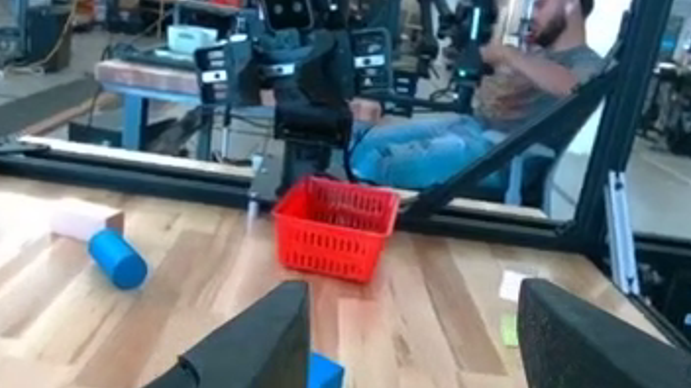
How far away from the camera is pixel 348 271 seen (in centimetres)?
60.9

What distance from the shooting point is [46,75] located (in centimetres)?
491.5

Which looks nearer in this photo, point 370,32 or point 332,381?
point 332,381

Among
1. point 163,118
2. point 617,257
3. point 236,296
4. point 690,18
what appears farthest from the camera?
point 690,18

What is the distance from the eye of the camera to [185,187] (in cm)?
77.3

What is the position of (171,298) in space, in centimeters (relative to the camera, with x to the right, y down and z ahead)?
(-14.3, 8.7, 52.9)

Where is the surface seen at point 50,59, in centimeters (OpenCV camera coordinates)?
(-214.1, -97.6, 468.2)

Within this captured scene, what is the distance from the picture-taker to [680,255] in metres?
0.795

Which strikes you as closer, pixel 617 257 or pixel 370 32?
pixel 370 32

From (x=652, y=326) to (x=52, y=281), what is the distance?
55.9 cm

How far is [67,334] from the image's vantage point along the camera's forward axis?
455mm

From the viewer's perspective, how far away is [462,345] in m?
0.523

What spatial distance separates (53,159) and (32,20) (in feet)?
14.348

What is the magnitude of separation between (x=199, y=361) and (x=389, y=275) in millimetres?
574

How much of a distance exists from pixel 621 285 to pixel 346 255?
329 millimetres

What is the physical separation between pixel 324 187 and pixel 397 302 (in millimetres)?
188

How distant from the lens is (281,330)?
0.084 metres

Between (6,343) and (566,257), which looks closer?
(6,343)

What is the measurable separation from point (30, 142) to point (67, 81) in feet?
14.689

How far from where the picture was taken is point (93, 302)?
503 mm

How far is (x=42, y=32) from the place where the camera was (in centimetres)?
460.7

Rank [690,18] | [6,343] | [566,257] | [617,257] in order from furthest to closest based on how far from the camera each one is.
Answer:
[690,18] → [566,257] → [617,257] → [6,343]

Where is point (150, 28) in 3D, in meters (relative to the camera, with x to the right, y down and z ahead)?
(-1.335, -1.137, 4.413)
